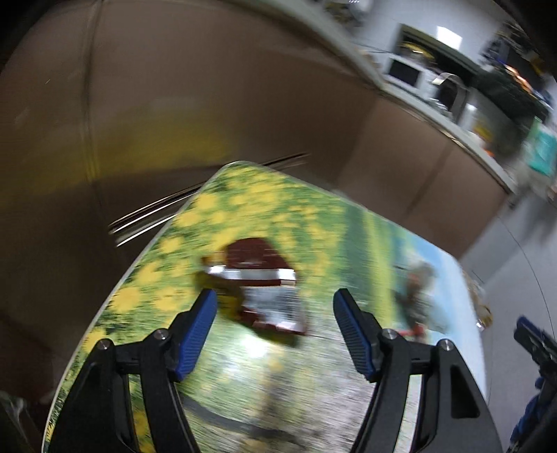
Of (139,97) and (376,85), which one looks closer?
(139,97)

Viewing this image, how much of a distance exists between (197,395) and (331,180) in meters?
1.11

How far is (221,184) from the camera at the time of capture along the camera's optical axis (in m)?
0.33

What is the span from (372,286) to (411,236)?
8.48 inches

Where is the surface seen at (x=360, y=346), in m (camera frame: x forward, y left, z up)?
(0.072, -0.034, -0.044)

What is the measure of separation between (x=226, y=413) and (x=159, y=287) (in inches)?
5.25

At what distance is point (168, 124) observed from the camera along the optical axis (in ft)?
0.75

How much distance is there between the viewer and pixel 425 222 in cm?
97.8

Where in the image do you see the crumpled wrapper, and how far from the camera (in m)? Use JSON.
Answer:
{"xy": [265, 296], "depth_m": 0.190}

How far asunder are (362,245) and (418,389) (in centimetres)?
23.2

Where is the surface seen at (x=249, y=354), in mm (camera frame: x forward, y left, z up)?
(167, 23, -105)

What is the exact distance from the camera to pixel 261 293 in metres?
0.19

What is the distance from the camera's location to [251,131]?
372mm

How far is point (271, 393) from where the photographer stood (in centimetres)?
14.5

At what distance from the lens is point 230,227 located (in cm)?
26.9

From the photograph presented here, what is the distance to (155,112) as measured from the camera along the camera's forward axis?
0.20 metres

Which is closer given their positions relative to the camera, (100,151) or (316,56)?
(100,151)

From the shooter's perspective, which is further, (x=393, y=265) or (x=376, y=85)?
(x=376, y=85)
